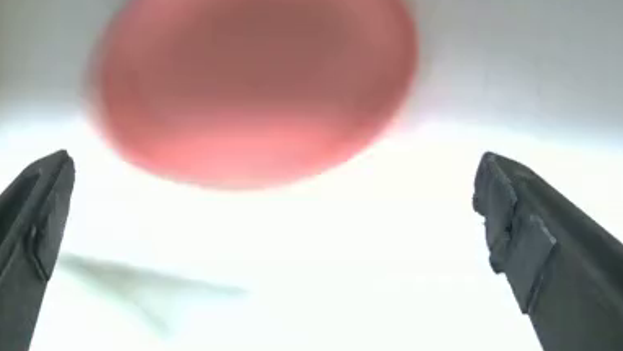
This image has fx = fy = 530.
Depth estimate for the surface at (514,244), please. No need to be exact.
I'd say 5 inches.

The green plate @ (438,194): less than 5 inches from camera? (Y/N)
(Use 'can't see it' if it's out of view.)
can't see it

